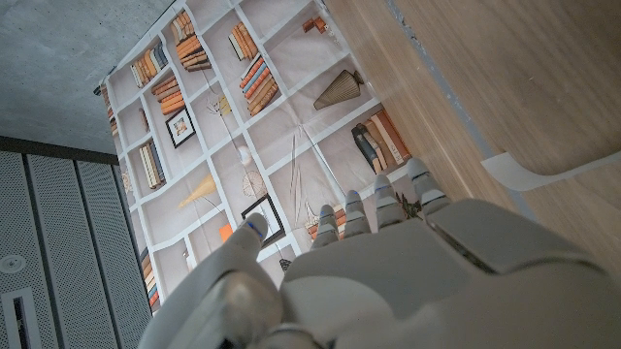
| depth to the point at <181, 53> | 75.8 cm |
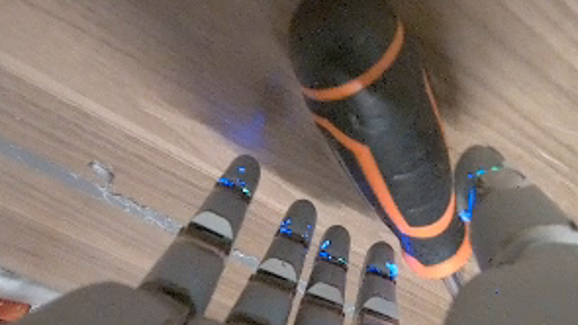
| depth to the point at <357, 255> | 25.4 cm |
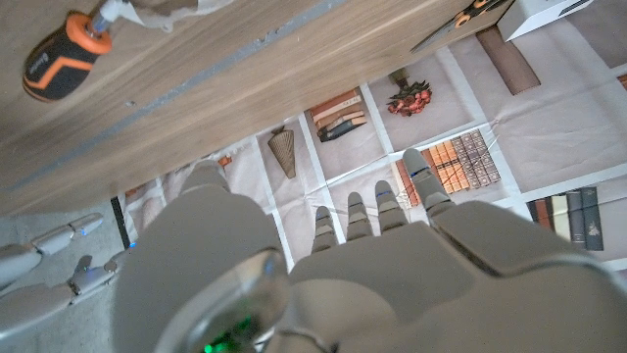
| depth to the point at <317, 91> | 50.7 cm |
